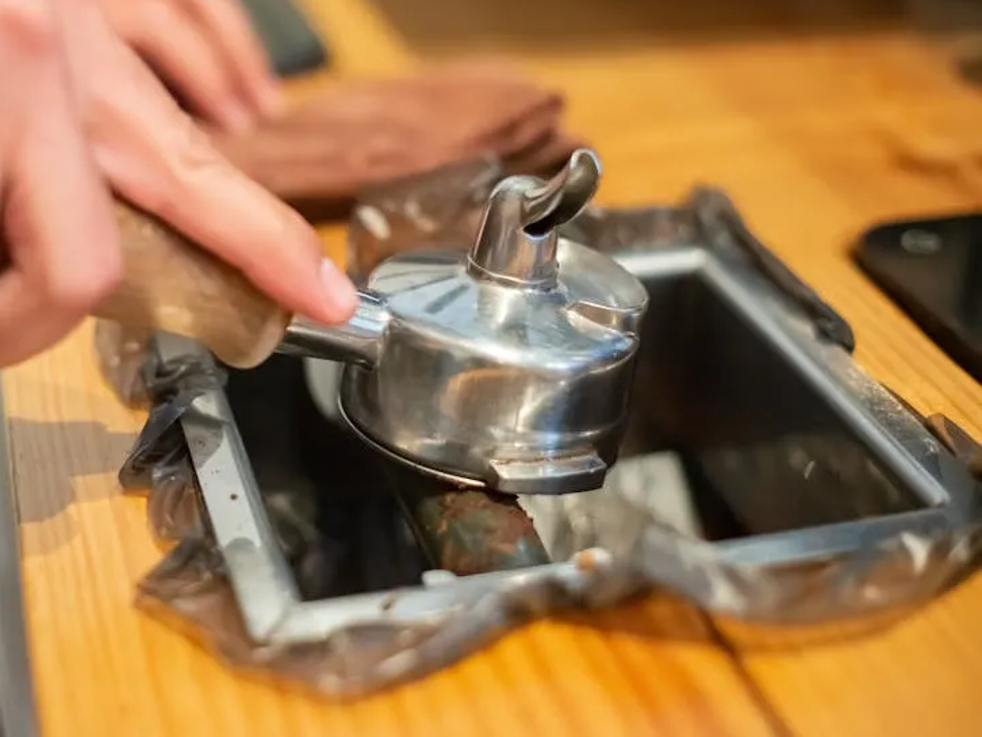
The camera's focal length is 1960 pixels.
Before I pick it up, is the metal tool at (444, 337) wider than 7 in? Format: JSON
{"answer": false}
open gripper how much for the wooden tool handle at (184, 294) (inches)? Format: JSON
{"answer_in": 1.0}
